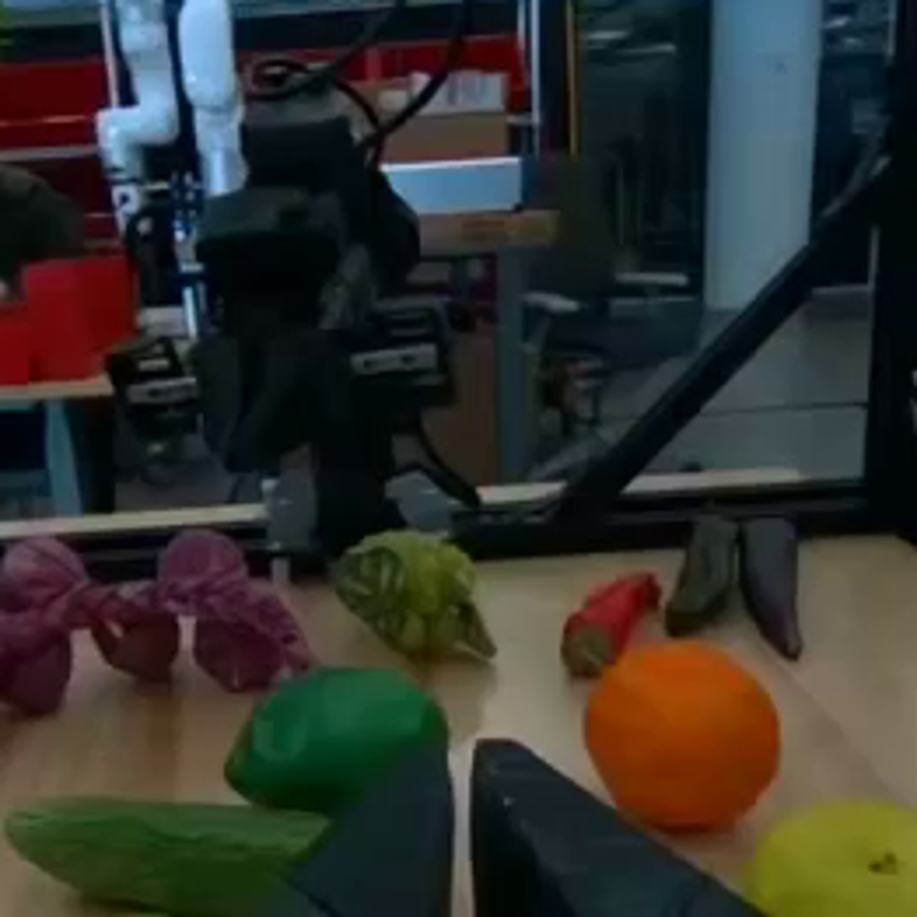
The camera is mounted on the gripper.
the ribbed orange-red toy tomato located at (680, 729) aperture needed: 7 centimeters.
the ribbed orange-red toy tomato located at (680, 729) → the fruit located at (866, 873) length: 11 centimeters.
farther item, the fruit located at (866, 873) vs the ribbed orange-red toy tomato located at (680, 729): The ribbed orange-red toy tomato.
